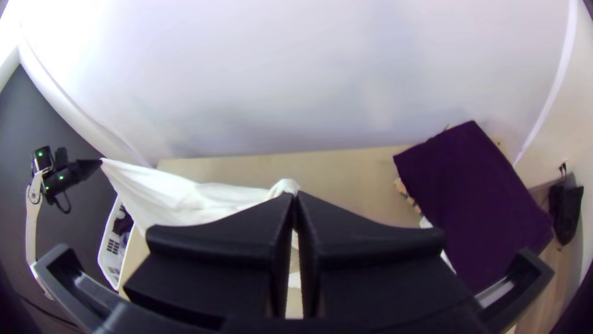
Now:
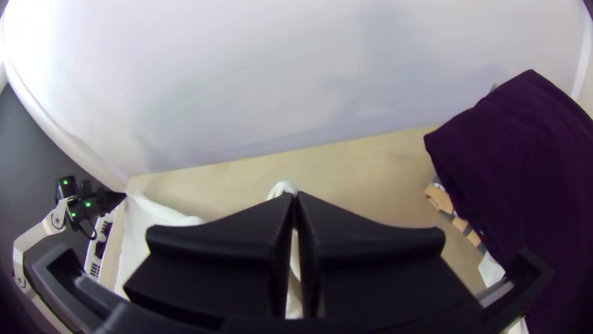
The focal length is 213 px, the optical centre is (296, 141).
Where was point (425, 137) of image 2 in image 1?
[394, 157]
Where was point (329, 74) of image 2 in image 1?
[345, 105]
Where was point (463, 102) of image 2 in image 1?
[429, 130]
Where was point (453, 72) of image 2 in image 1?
[426, 110]
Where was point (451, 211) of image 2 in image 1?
[406, 193]
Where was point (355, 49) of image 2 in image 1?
[364, 93]
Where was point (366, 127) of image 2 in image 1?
[364, 138]
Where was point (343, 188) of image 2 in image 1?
[350, 176]
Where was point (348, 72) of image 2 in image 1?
[358, 105]
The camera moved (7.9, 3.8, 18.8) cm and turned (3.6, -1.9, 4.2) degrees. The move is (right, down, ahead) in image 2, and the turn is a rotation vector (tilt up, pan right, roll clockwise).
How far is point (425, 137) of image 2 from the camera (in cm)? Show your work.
Match in image 1: (394, 157)
Lens distortion: too large to triangulate
Depth by eye ≈ 14.9 cm
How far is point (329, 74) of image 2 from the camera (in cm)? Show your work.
Match in image 1: (345, 105)
Lens distortion: small
With the camera's turn undone = (345, 105) rotated by (-3.6, 1.9, -4.2) degrees = (350, 115)
Disparity in y = 115 - 74 = 41 px
Pixels from centre = 115 - 141 = -26 px
Depth = (focal length * move down - pixels from centre * move ahead) / disparity = (213 * 3.8 - (-26) * 18.8) / 41 = (809.4 - (-488.8)) / 41 = 1298.2 / 41 = 31.7 cm
